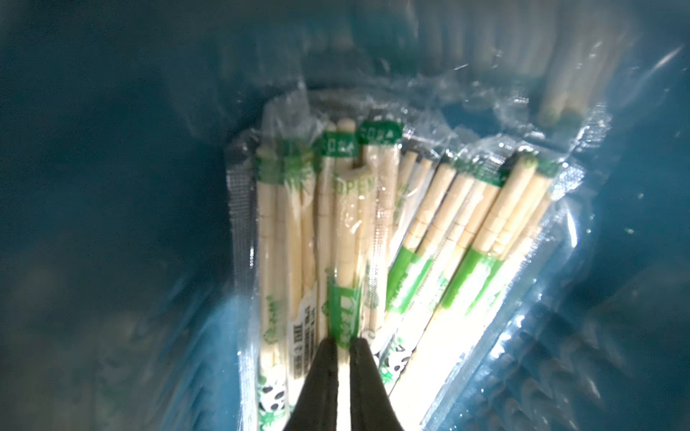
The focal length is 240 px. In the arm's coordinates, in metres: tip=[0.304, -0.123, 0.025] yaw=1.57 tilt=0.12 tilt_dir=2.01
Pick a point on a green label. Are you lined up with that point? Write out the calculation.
Green label: pixel (377, 132)
Going straight down, the gripper lands at: (342, 337)
Gap right in the picture ~ 0.009 m
Gap up in the picture ~ 0.078 m
Picture right, in the arm's axes = (cos(yaw), sin(yaw)) = (cos(1.57), sin(1.57)) = (0.001, 1.000)
Picture up, in the arm's axes = (-sin(yaw), cos(yaw)) = (-1.000, 0.001)
Move = gap right * picture right + gap up * picture up = 0.009 * (0.001, 1.000) + 0.078 * (-1.000, 0.001) = (-0.078, 0.009) m
Goal = tip + move = (0.304, -0.123) + (-0.078, 0.009) = (0.226, -0.114) m
Length of the move = sqrt((-0.078)**2 + 0.009**2) = 0.079 m
Lined up (within 0.02 m)? 0.079 >= 0.02, so no
